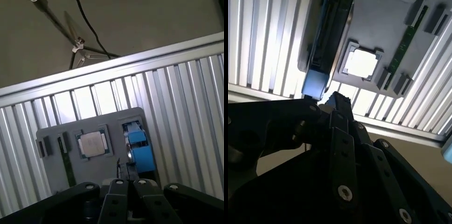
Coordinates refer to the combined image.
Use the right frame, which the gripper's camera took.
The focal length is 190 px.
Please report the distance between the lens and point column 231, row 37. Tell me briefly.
It's roughly 28.6 centimetres from the lens.
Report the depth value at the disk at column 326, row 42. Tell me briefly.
Maybe 15.8 centimetres.
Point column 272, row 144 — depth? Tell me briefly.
Maybe 9.8 centimetres.
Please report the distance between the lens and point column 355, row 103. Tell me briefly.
Close to 36.9 centimetres.
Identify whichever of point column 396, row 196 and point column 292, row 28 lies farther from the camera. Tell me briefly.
It's point column 292, row 28.
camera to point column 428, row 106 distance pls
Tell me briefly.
Looks like 38.6 centimetres.
